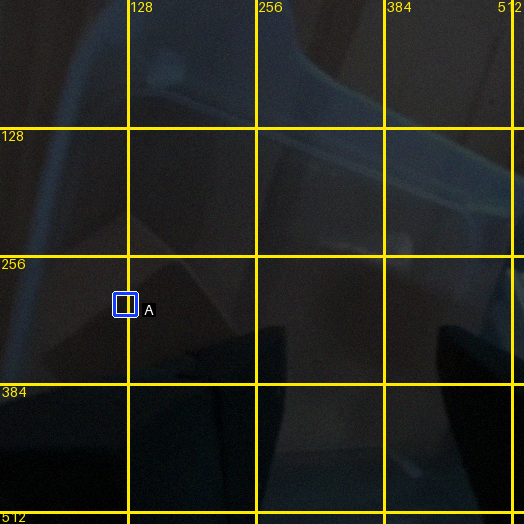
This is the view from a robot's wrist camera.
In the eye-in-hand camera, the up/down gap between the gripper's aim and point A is 2.0 cm up.
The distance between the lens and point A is 8.4 cm.
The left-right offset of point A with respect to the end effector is 4.4 cm to the left.
